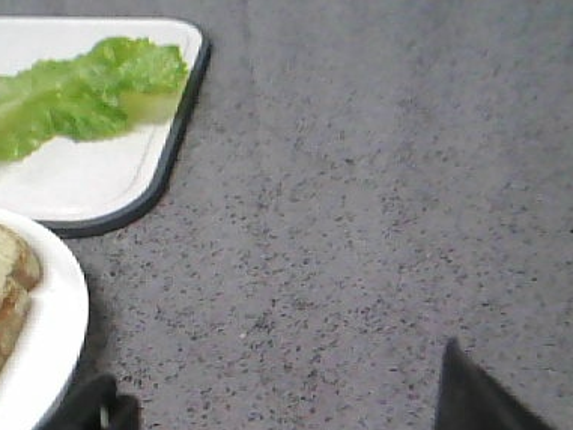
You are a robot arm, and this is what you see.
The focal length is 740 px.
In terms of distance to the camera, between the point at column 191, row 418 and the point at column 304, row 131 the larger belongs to the point at column 304, row 131.
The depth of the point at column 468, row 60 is 52cm.
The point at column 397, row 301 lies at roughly 35cm from the camera.
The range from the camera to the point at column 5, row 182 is 42cm.
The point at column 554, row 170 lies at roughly 42cm from the camera.
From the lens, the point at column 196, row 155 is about 44cm away.
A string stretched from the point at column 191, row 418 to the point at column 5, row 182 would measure 19cm.
